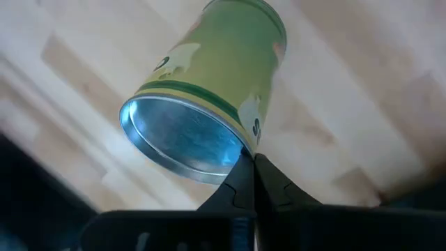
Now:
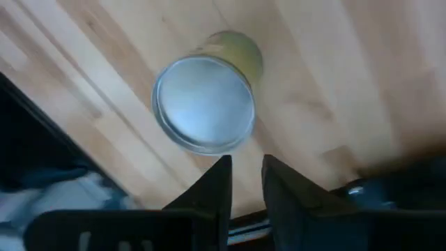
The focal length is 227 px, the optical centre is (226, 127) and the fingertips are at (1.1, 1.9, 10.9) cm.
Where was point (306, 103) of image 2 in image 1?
[303, 130]
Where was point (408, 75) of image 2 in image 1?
[400, 84]
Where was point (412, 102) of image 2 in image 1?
[415, 109]
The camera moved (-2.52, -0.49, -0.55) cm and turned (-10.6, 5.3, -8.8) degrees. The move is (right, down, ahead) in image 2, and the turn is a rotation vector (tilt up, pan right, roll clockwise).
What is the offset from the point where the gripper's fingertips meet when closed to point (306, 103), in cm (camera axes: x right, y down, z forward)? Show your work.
In image 1: (303, 130)
Lens distortion: small
Without the rotation = (303, 130) rotated by (10.6, -5.3, 8.8) degrees = (283, 98)
Shift in x = 283 − 306 = -23 px
Pixels from centre = 283 − 226 = 57 px
Depth = (focal length × move right − pixels from centre × move ahead) / shift = (227 × (-2.52) − 57 × (-0.55)) / (-23) = (-572.04 − (-31.35)) / (-23) = -540.69 / (-23) = 23.5 cm
Right of the camera = (x − centre x) × depth / focal length = (306 − 226) × 23.5 / 227 = 8.3 cm
Down from the camera = (y − centre y) × depth / focal length = (103 − 127) × 23.5 / 227 = -2.5 cm
Offset = (right, down, depth) − fingertips = (8.3, -2.5, 23.5) − (1.1, 1.9, 10.9) = (7.2, -4.4, 12.6) cm
If I closed now, would that point be between the fingertips? no
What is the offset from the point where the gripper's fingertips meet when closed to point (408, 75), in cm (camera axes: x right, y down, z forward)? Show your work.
In image 1: (400, 84)
Lens distortion: small
Without the rotation = (400, 84) rotated by (10.6, -5.3, 8.8) degrees = (382, 69)
Shift in x = 382 − 408 = -26 px
Pixels from centre = 382 − 226 = 156 px
Depth = (focal length × move right − pixels from centre × move ahead) / shift = (227 × (-2.52) − 156 × (-0.55)) / (-26) = (-572.04 − (-85.8)) / (-26) = -486.24 / (-26) = 18.7 cm
Right of the camera ≈ 15.2 cm
Down from the camera ≈ -4.3 cm
Offset = (right, down, depth) − fingertips = (15.2, -4.3, 18.7) − (1.1, 1.9, 10.9) = (14.1, -6.2, 7.8) cm
If I closed now, would that point be between the fingertips? no
